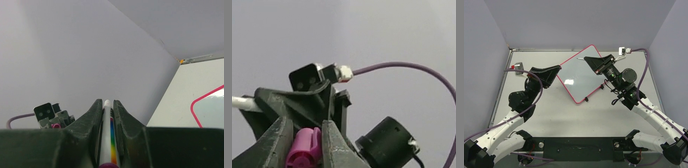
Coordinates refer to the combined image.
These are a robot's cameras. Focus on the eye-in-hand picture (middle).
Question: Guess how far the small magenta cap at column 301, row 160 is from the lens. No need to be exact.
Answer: 0.12 meters

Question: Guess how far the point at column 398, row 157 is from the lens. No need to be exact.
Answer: 0.38 meters

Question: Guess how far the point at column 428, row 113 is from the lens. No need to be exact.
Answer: 0.85 meters

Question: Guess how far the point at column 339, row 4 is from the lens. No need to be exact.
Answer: 0.88 meters

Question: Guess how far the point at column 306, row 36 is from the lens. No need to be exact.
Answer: 0.87 meters

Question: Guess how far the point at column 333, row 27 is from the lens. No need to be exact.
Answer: 0.88 meters

